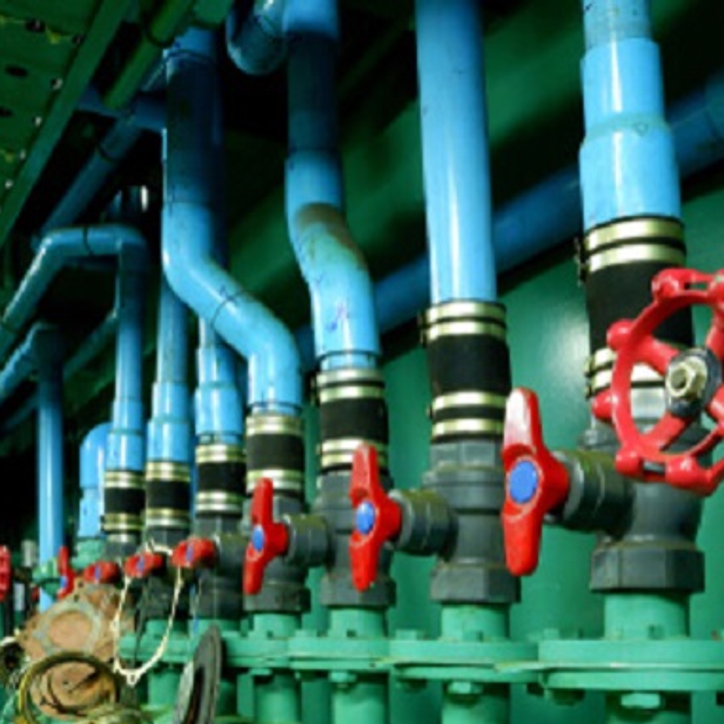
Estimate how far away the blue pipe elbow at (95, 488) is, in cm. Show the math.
Endpoints: (95, 426), (89, 539)
True size: about 34.5 cm
Apparent size = sqrt((95 - 89)^2 + (539 - 426)^2) = 113 px
Focal length: about 1080 px
Depth = focal length * true size / apparent size = 1080 * 34.5 / 113 = 329.7 cm
